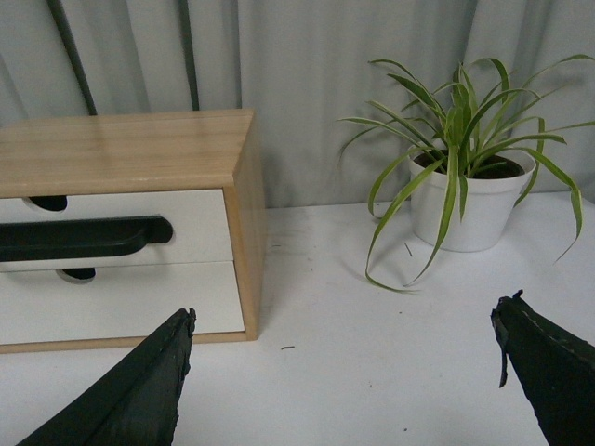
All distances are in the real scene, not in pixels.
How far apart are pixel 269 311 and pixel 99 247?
0.763 feet

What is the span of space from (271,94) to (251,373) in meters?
0.420

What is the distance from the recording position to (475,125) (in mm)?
513

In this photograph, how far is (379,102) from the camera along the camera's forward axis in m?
0.619

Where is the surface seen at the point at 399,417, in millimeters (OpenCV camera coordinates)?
(98, 184, 354)

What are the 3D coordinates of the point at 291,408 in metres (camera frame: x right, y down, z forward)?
(-0.006, 0.181, 0.368)

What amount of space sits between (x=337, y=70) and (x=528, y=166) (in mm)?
322

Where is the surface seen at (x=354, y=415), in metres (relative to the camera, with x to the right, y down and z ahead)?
(0.055, 0.183, 0.358)

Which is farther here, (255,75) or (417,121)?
(417,121)

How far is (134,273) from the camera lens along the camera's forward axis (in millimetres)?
377

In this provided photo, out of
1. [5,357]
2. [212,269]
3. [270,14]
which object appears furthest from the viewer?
[270,14]

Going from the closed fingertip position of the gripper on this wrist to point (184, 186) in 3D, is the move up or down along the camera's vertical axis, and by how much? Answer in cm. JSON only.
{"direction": "up", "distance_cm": 5.9}

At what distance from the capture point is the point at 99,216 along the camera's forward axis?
343 mm

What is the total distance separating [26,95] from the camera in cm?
54.9

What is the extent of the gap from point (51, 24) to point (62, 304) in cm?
39.0

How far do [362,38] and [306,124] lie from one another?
15.6cm

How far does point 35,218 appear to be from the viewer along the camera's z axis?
0.341m

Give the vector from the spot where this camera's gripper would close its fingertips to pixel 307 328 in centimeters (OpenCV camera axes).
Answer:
(0.4, 10.3, 35.8)

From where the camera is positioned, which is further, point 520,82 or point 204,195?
point 520,82

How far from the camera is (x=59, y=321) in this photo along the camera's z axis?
412 mm

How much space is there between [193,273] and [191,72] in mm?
349

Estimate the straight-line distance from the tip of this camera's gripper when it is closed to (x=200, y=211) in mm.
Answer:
261

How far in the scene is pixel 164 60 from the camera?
53.8 cm

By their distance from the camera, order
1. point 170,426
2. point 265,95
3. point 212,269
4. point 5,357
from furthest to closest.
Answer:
point 265,95 > point 5,357 > point 212,269 > point 170,426

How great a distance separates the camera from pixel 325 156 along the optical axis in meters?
0.669

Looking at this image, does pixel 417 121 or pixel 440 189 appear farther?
pixel 417 121

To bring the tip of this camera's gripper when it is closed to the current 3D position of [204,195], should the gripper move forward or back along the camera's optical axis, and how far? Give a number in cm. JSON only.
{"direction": "forward", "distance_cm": 23.1}
